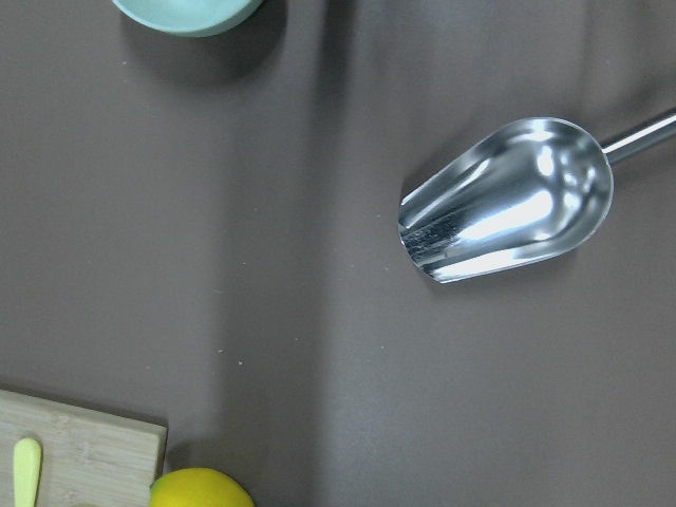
Point (252, 138) is at a depth of 0.389 m.
In camera coordinates, point (468, 151) has a depth of 0.343 m.
Point (459, 360) sits 0.388 m from the camera.
Looking through the camera, point (525, 26) is about 0.365 m away.
